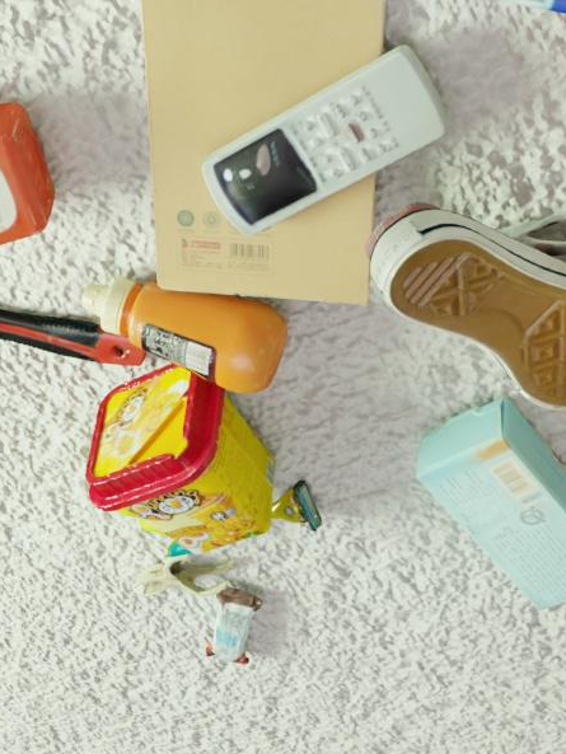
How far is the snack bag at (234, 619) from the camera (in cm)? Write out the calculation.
Edge pixels: (241, 588), (223, 661)
Physical size across the view: about 6.9 cm
Size in pixels = sqrt((241 - 223)^2 + (661 - 588)^2) = 75 px
Focal length: about 1170 px
Depth = focal length * physical size / size in pixels = 1170 * 6.9 / 75 = 107.6 cm
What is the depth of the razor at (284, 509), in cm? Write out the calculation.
Edge pixels: (166, 556), (310, 487)
Physical size across the view: about 13.2 cm
Size in pixels = sqrt((310 - 166)^2 + (556 - 487)^2) = 160 px
Depth = focal length * physical size / size in pixels = 1170 * 13.2 / 160 = 96.5 cm
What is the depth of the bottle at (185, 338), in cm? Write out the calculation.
Edge pixels: (83, 287), (272, 378)
Physical size across the view: about 15.0 cm
Size in pixels = sqrt((272 - 83)^2 + (378 - 287)^2) = 210 px
Depth = focal length * physical size / size in pixels = 1170 * 15.0 / 210 = 83.6 cm
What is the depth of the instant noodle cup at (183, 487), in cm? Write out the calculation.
Edge pixels: (87, 465), (274, 465)
Physical size across the view: about 14.3 cm
Size in pixels = 274 - 87 = 187 px
Depth = focal length * physical size / size in pixels = 1170 * 14.3 / 187 = 89.5 cm
